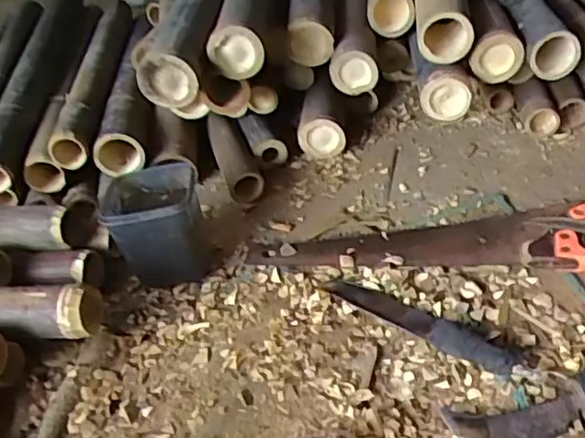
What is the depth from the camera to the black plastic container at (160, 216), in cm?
83.7
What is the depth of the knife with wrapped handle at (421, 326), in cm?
72.3
